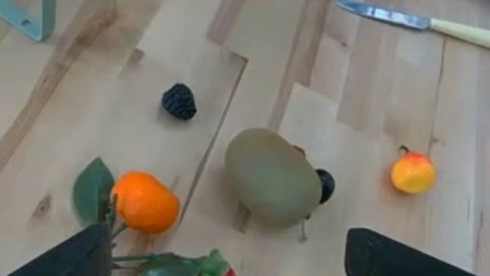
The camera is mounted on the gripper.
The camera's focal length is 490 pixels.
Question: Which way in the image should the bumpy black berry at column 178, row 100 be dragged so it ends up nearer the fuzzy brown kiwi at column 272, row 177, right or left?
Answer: Right.

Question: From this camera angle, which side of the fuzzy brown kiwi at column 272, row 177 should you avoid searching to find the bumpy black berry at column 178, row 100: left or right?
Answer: Right.

